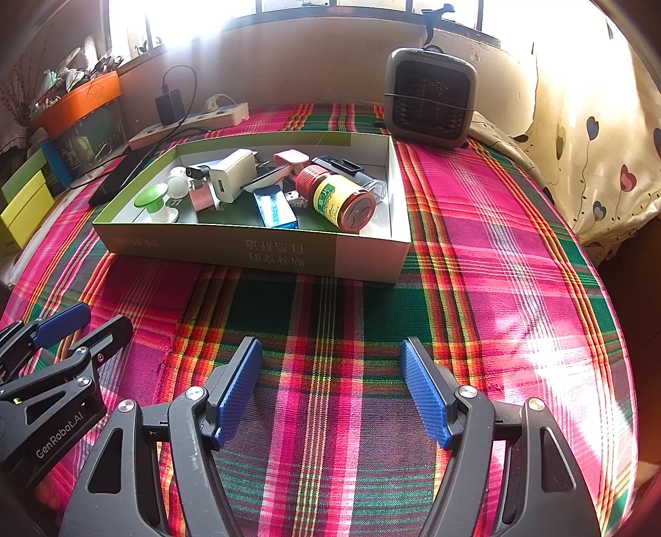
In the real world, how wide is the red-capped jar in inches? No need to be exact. 1 inch
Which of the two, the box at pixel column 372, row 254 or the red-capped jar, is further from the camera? The red-capped jar
